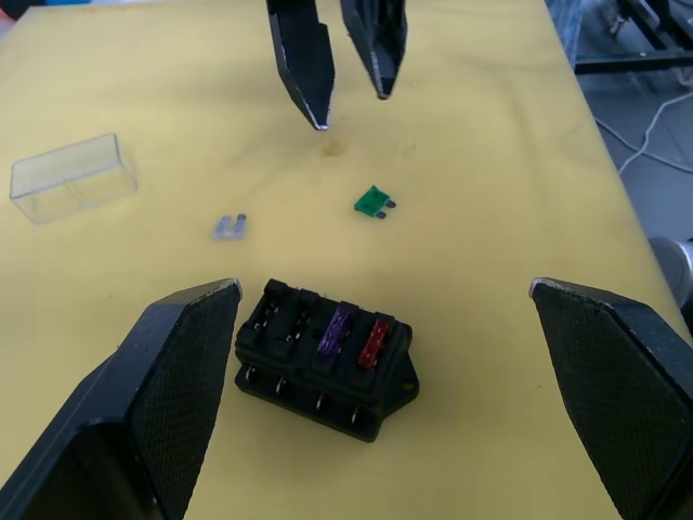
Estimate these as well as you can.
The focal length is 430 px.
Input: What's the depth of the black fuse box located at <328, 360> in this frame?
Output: 15.3 centimetres
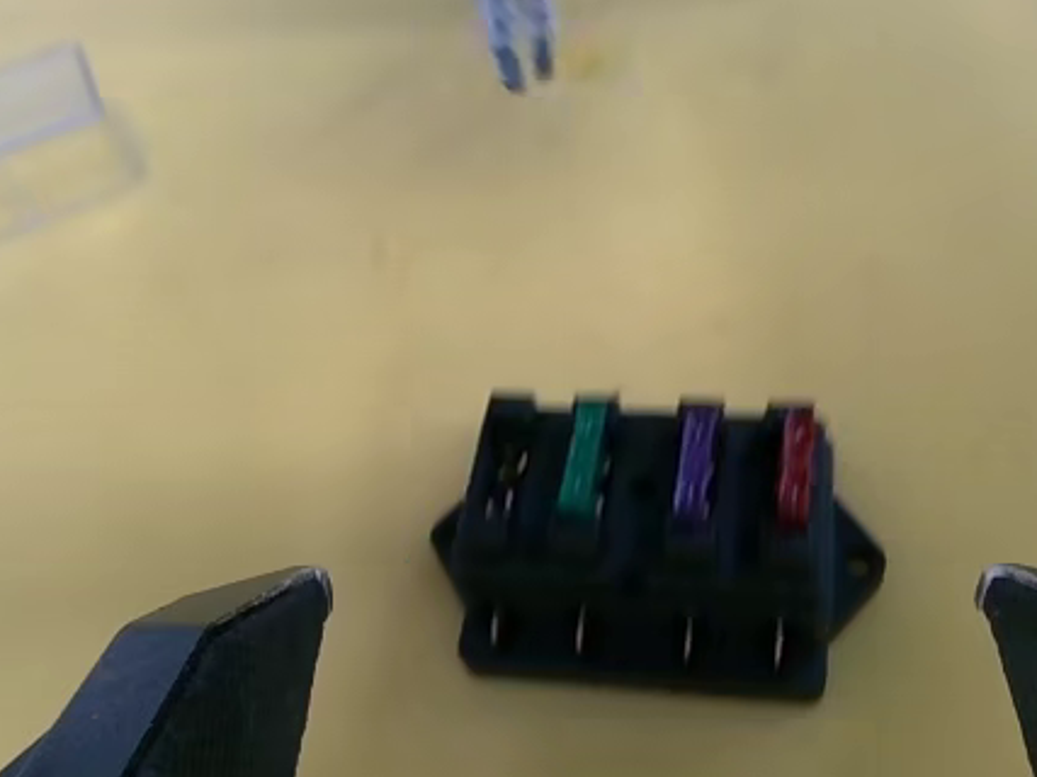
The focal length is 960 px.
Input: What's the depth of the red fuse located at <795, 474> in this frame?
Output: 15.1 centimetres
